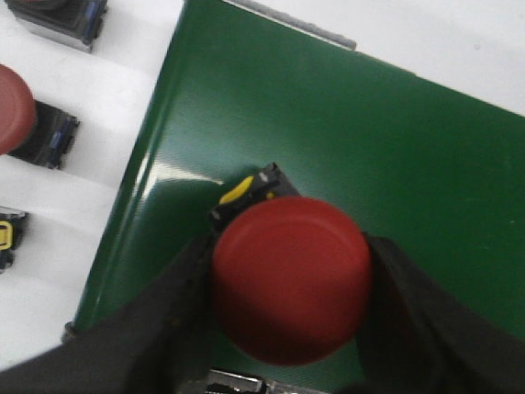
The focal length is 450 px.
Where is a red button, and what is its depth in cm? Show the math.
Position in the image: (292, 264)
Endpoints: (291, 197), (291, 364)
Size in pixels = 364 - 197 = 167 px
Actual size ≈ 3.9 cm
Distance = focal length · actual size / size in pixels = 450 · 3.9 / 167 = 10.5 cm
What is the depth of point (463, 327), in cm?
7.8
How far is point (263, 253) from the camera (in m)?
0.10
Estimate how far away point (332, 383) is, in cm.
19.4
